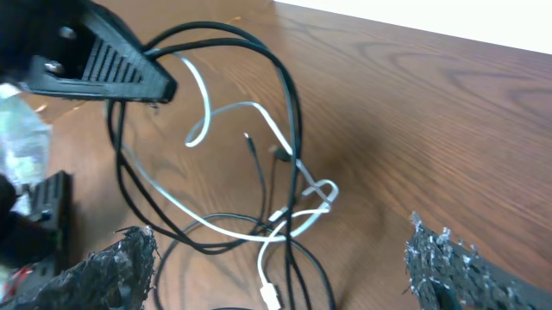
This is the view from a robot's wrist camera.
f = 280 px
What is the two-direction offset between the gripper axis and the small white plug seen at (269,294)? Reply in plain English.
0.2 inches to the left and 7.1 inches down in the gripper frame.
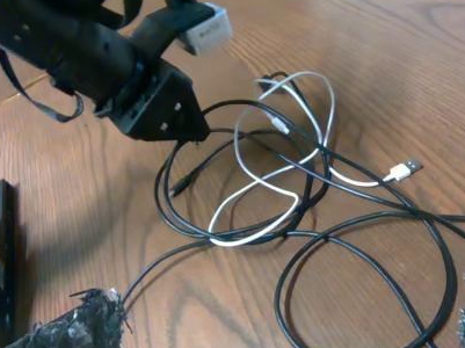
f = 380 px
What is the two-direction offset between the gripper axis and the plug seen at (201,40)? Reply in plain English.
2.7 inches to the left and 2.2 inches up in the gripper frame.
